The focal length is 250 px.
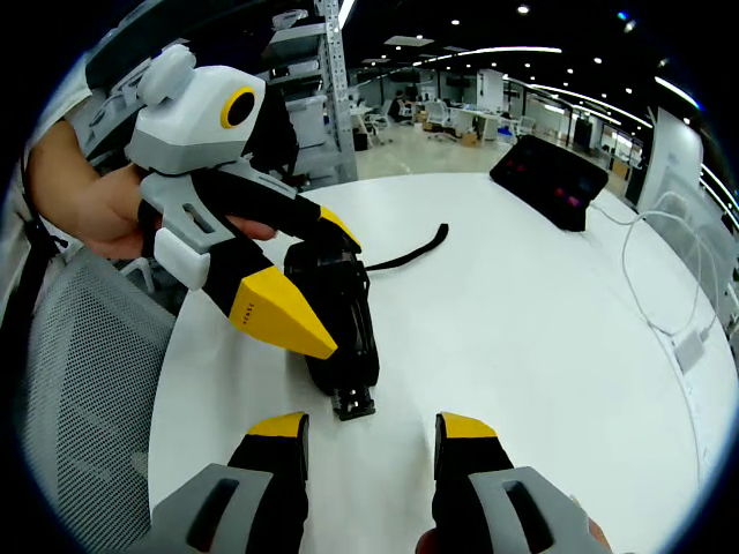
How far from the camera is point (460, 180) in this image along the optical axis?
421 mm

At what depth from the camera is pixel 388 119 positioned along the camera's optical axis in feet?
13.55

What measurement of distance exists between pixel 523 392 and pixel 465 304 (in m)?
0.10

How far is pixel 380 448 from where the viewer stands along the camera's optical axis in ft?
0.44

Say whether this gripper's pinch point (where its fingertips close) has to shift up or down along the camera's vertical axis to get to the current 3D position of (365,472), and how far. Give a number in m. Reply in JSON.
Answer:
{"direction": "down", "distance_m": 0.051}

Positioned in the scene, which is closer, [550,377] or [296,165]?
[550,377]

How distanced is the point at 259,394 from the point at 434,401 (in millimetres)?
132

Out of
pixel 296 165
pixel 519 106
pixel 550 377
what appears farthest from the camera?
pixel 519 106

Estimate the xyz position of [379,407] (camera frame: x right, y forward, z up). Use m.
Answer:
(0.004, 0.155, -0.079)

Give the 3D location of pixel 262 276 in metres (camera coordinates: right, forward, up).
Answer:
(-0.045, 0.093, 0.007)

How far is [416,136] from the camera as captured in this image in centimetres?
350.7

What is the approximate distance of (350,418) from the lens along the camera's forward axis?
0.482ft

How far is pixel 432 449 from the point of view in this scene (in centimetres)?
13.1

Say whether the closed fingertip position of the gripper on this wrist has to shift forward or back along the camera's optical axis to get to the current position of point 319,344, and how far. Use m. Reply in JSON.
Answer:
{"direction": "back", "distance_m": 0.025}

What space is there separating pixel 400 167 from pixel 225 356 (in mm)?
2660

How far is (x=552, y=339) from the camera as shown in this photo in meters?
0.17

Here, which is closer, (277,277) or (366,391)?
(277,277)

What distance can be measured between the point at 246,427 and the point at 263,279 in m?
0.13

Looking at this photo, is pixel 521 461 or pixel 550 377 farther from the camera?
pixel 550 377

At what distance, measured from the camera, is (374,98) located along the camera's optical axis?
155.96 inches

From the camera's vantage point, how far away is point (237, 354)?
19.0cm

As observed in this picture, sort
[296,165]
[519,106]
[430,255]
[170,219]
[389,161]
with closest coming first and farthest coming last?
[170,219] → [430,255] → [296,165] → [389,161] → [519,106]

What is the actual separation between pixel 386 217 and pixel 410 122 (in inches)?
199.90

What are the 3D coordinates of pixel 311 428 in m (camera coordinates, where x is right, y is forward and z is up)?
(-0.042, 0.146, -0.093)

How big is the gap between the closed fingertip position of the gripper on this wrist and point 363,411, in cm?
2.7

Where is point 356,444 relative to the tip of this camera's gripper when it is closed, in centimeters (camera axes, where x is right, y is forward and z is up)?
(-1.5, 1.2, -3.7)

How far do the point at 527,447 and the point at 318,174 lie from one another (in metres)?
1.34
